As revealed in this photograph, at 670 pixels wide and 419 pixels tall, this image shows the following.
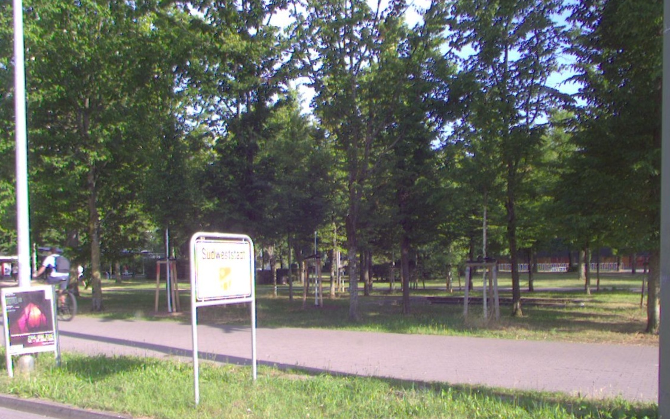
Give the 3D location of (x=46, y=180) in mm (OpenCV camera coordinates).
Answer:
(-8787, -837, 17818)

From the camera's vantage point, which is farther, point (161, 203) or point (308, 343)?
point (161, 203)

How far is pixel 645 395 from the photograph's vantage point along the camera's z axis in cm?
590

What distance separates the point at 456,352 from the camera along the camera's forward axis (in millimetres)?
8613

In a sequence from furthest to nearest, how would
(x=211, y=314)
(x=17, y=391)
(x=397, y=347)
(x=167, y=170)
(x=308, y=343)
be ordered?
(x=167, y=170) > (x=211, y=314) > (x=308, y=343) > (x=397, y=347) > (x=17, y=391)

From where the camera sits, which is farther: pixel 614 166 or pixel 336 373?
pixel 614 166

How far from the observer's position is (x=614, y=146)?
393 inches

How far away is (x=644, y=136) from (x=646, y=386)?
213 inches

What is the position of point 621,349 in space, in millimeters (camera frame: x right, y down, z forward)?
(4273, 1998, 8689)

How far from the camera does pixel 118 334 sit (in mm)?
11477

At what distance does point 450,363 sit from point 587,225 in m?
3.80

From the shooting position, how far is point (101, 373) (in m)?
7.64

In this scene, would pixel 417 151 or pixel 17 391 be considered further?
pixel 417 151

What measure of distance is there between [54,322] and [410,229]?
10.4 meters

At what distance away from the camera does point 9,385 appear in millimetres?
7314

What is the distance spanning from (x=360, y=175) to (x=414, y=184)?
9.59 feet

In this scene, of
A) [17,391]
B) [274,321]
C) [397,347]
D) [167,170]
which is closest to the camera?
[17,391]

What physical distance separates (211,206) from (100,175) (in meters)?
7.18

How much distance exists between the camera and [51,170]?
60.8 feet

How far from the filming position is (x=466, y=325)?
11.4 meters

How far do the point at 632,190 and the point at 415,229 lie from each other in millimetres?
7343

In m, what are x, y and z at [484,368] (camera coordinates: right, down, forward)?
(1.90, 1.94, 7.36)

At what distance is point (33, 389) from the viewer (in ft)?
22.3
